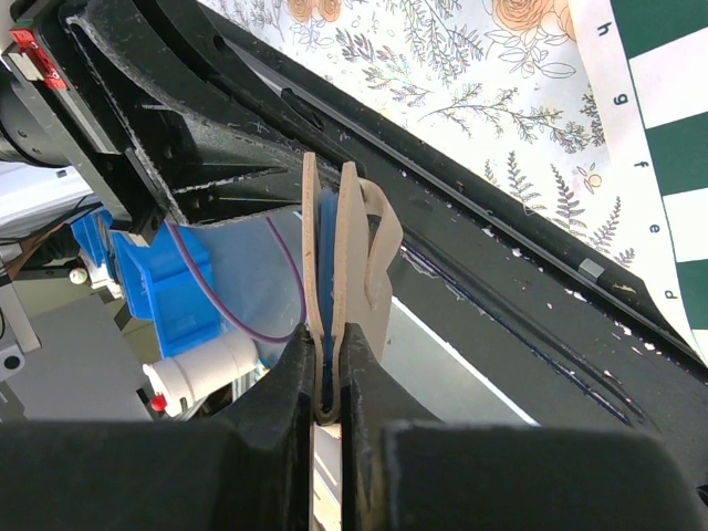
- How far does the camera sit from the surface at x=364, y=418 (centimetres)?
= 7.5
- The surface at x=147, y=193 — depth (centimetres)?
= 20.4
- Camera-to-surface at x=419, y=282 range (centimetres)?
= 42.8
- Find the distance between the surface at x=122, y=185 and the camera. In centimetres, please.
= 19.1
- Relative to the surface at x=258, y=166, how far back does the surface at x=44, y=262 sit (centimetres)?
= 106.0
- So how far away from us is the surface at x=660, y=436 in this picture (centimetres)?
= 31.3
